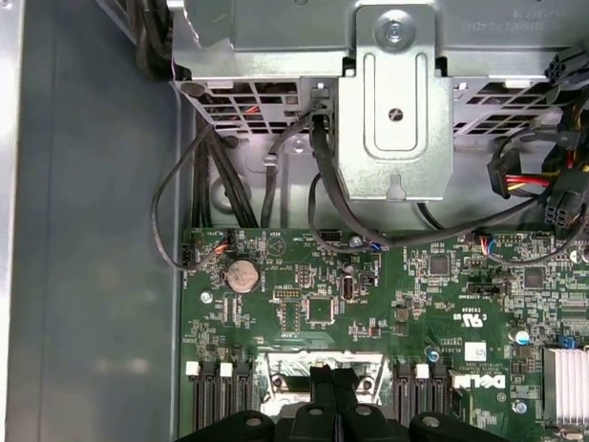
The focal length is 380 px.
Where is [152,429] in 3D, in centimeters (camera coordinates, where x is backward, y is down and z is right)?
(-20.4, 11.4, -7.8)

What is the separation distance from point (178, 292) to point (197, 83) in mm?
132

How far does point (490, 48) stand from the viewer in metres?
0.16

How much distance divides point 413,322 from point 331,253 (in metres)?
0.07

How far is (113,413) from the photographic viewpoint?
0.16m

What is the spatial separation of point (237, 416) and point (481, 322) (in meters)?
0.18

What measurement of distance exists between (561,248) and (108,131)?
252 mm

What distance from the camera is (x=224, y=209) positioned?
10.24 inches

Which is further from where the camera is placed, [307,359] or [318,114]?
[307,359]

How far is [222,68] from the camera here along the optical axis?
0.545ft

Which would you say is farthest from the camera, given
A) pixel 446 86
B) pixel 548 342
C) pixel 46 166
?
pixel 548 342

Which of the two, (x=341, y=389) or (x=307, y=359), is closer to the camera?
(x=341, y=389)

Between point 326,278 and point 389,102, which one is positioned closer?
point 389,102

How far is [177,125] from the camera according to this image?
23.9 cm

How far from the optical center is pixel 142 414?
193mm

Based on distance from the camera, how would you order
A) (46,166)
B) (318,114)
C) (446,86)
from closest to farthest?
(46,166), (446,86), (318,114)

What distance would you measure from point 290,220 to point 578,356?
0.19 meters

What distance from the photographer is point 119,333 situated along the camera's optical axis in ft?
0.56

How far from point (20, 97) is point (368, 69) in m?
0.12

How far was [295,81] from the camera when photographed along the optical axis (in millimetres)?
169

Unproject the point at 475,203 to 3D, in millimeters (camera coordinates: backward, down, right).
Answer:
(-248, -11, 120)

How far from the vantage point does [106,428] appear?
6.24 inches

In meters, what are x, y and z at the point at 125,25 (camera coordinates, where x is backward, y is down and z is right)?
(-0.170, -0.088, -0.076)
